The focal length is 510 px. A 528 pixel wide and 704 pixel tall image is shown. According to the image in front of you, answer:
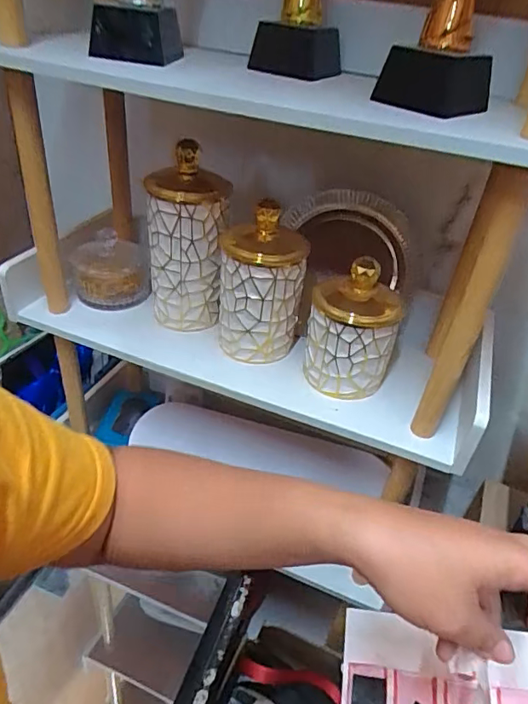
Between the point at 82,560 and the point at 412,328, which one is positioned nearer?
the point at 82,560

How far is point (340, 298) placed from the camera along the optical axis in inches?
22.77

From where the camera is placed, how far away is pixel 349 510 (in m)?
0.289

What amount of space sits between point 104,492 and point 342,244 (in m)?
0.547

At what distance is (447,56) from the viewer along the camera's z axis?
0.456 m

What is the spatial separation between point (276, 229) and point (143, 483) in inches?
14.00

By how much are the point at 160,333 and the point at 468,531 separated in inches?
19.69

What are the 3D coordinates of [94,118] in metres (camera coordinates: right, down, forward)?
(-0.248, -0.340, 0.739)

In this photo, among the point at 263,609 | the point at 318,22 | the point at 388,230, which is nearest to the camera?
the point at 318,22

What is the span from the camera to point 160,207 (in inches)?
23.70

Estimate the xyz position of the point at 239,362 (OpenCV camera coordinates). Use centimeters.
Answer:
(-3.1, 1.3, 63.8)

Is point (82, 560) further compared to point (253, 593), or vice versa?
point (253, 593)

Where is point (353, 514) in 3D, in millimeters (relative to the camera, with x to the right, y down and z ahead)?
(51, 92, 286)

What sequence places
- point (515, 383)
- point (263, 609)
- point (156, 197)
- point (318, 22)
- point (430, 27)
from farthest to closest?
point (263, 609)
point (515, 383)
point (156, 197)
point (318, 22)
point (430, 27)

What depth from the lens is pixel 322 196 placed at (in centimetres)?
71.9

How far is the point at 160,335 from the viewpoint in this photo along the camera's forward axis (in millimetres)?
687

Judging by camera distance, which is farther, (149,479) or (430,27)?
(430,27)

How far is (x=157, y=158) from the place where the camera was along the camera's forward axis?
73.4cm

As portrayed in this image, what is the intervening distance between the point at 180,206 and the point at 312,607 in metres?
0.755

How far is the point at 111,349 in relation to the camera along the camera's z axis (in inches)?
25.49

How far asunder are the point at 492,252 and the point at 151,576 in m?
0.747

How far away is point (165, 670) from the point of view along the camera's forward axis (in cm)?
108.6

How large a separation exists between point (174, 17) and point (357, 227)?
0.355m
